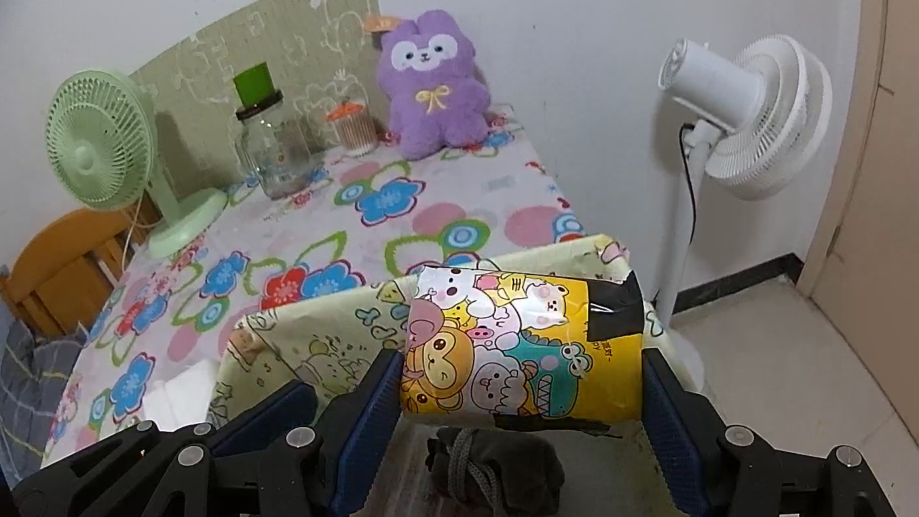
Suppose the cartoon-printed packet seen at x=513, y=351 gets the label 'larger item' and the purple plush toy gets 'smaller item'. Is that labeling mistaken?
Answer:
yes
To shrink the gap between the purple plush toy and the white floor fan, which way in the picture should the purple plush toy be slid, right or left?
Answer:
right
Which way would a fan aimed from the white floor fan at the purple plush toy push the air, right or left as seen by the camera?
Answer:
left
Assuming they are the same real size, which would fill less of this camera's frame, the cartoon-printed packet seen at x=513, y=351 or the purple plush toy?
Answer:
the purple plush toy
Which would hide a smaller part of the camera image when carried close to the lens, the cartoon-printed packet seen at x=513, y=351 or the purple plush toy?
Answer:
the cartoon-printed packet
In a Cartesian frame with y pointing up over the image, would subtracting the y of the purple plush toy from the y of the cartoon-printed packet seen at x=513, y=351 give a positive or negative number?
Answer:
negative
